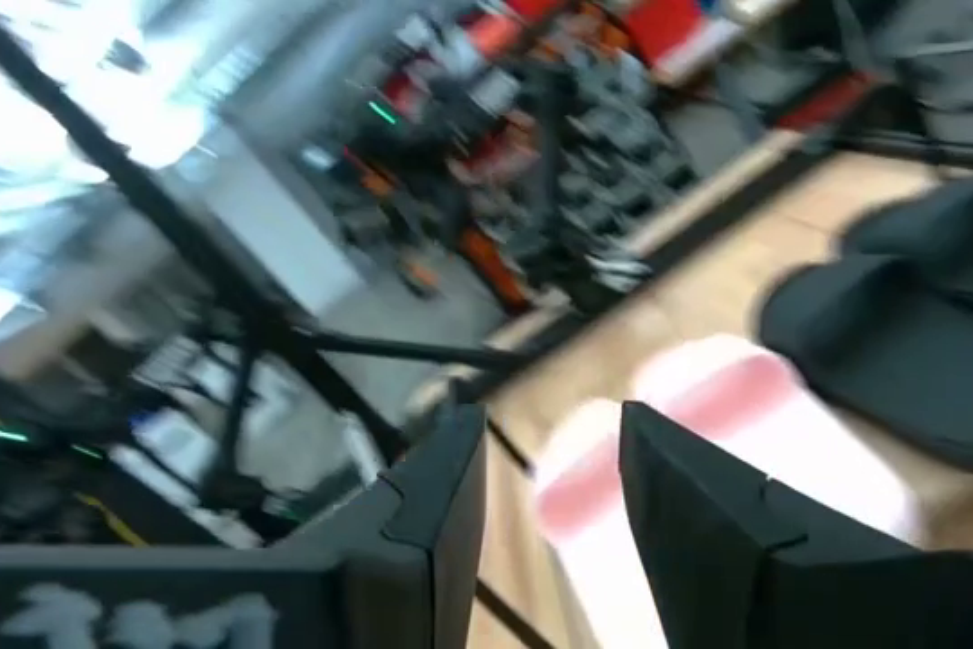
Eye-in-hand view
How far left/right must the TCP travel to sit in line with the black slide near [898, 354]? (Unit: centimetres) 22.1 to the right
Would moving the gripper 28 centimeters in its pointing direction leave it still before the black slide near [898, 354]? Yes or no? no
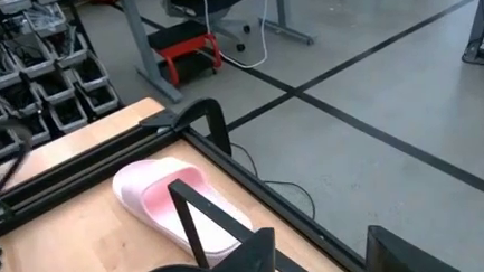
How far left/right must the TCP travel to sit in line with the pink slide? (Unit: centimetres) 20.4 to the left
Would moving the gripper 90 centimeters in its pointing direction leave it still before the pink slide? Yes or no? no
